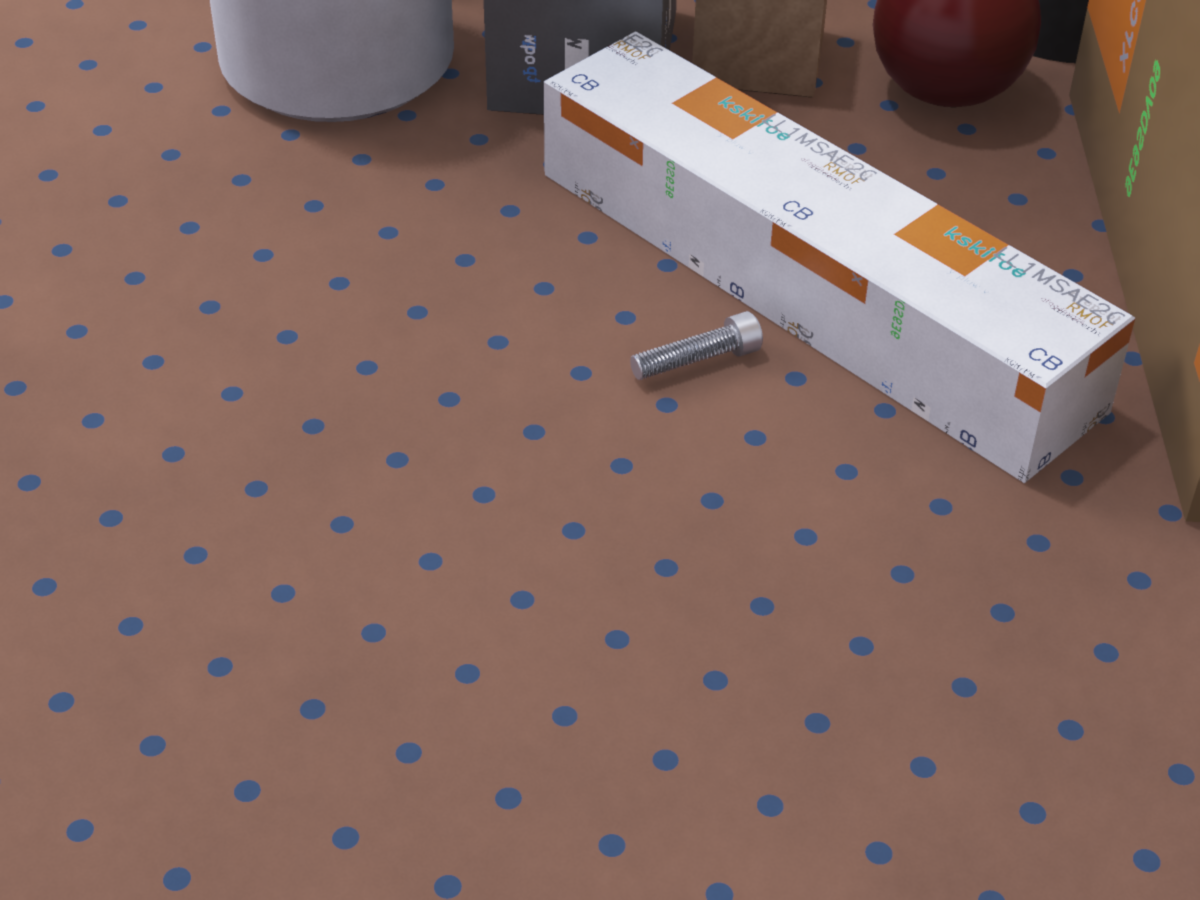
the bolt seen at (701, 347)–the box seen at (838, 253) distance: 0.050 metres
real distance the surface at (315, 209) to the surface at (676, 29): 0.162 metres
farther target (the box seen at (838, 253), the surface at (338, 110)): the surface at (338, 110)
